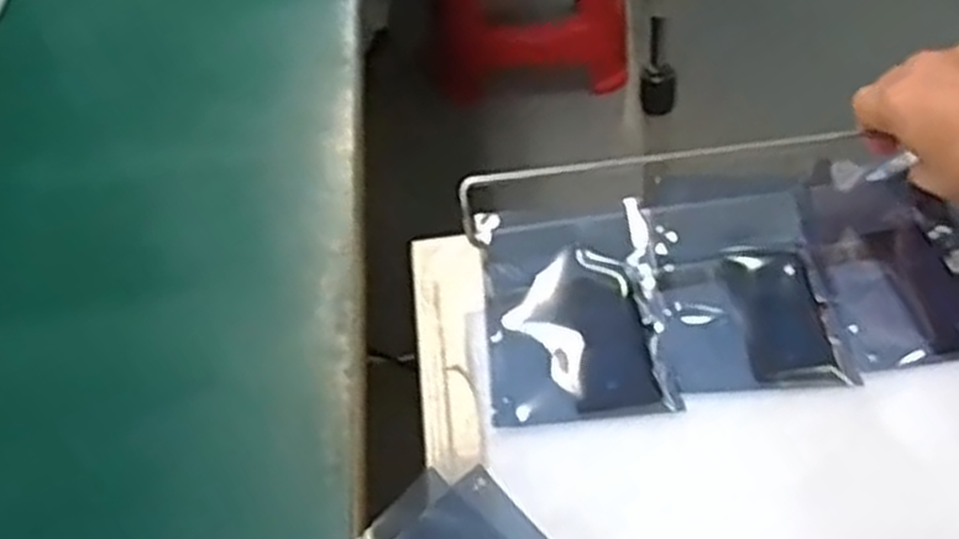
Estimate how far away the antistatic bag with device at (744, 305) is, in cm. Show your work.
Endpoints: (629, 215), (857, 381)
Real size ~ 15.7 cm
Apparent size = sqrt((857 - 629)**2 + (381 - 215)**2) = 282 px
Focal length ~ 990 px
Depth = focal length * real size / apparent size = 990 * 15.7 / 282 = 55.1 cm
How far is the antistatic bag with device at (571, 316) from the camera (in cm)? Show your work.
Endpoints: (585, 215), (585, 419)
Real size ~ 11.0 cm
Apparent size = 419 - 215 = 204 px
Depth = focal length * real size / apparent size = 990 * 11.0 / 204 = 53.4 cm
